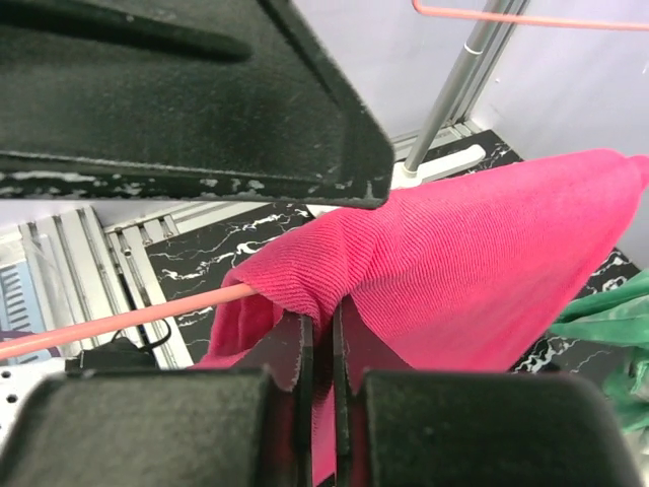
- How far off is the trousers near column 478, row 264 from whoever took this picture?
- approx. 16 centimeters
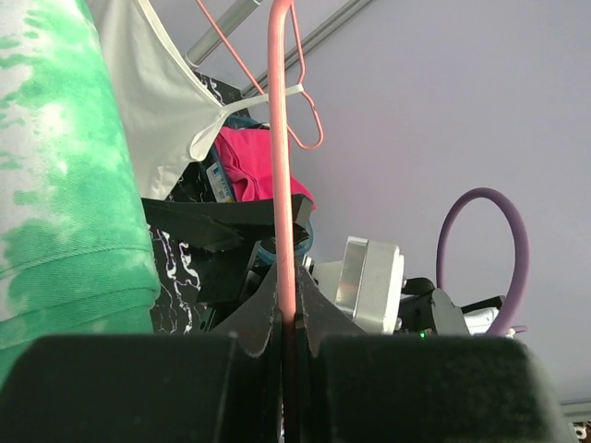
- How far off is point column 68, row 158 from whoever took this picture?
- approx. 15 centimeters
